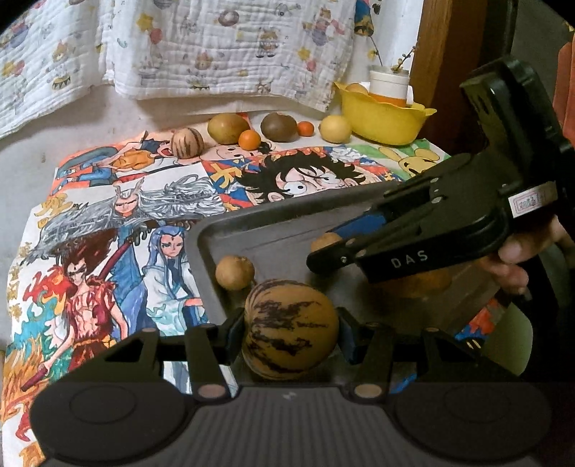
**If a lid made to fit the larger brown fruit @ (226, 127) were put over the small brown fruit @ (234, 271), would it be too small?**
No

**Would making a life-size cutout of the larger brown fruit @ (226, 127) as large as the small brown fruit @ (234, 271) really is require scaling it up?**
No

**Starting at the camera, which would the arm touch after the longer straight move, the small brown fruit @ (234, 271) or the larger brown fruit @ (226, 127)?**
The larger brown fruit

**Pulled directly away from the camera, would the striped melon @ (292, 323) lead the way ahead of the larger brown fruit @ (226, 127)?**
No

